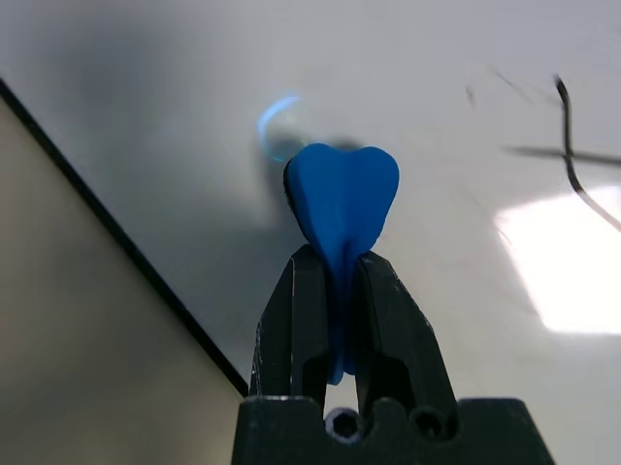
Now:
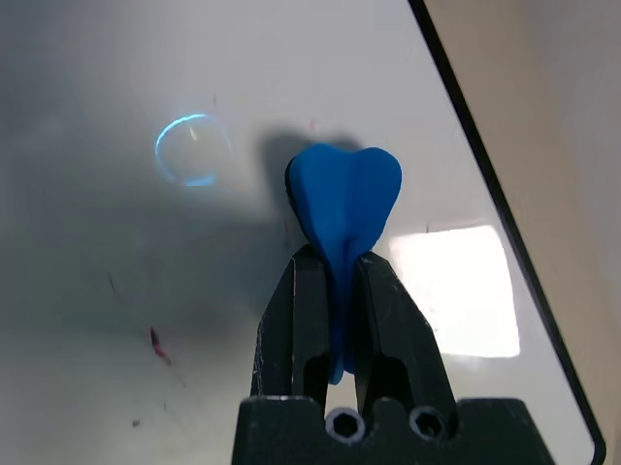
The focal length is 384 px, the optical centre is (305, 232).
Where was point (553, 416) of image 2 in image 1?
out of view
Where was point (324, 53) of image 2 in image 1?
out of view
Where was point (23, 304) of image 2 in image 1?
[196, 166]
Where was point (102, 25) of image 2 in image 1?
out of view
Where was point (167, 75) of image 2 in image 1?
out of view
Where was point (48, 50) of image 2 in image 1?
out of view
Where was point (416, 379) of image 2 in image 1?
on the gripper
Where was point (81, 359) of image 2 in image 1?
[251, 218]
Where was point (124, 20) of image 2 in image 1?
out of view
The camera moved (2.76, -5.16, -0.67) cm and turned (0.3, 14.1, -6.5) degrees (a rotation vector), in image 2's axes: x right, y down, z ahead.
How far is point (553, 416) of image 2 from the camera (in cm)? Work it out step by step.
Match in image 1: out of view, so can't triangulate
Estimated depth: about 15.5 cm
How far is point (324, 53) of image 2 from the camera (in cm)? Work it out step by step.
Match in image 1: out of view, so can't triangulate
Estimated depth: about 12.7 cm
